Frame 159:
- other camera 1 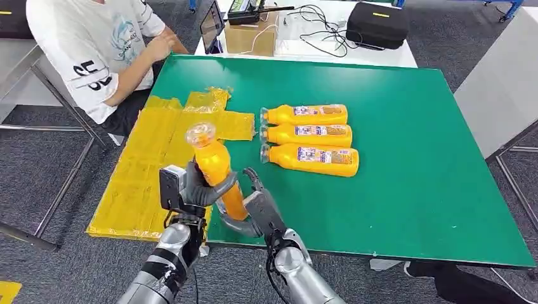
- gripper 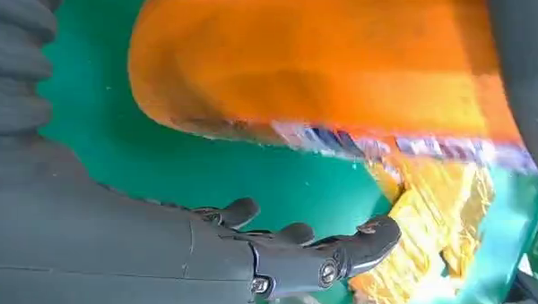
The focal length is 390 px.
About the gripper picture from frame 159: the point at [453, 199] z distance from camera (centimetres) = 49.5
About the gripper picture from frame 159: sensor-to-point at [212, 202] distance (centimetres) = 27.7
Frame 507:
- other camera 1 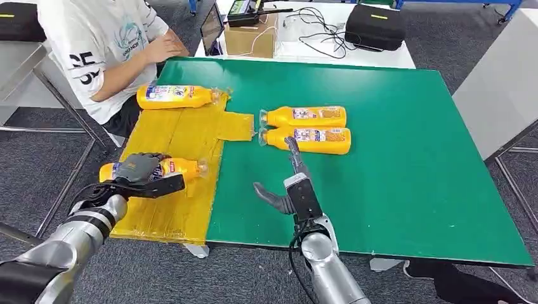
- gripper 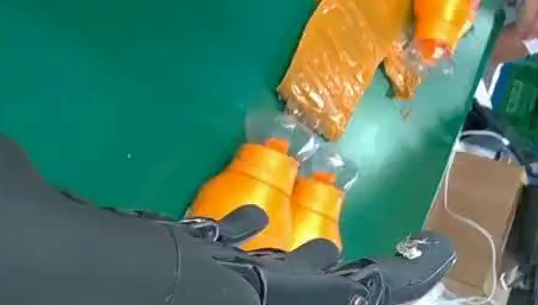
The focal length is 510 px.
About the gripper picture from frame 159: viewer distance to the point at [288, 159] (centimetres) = 31.4
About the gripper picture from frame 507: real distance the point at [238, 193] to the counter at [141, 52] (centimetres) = 12.1
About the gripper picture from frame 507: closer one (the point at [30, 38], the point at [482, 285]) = point at [30, 38]
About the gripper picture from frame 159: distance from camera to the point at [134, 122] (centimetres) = 23.0
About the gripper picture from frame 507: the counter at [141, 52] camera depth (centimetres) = 34.3
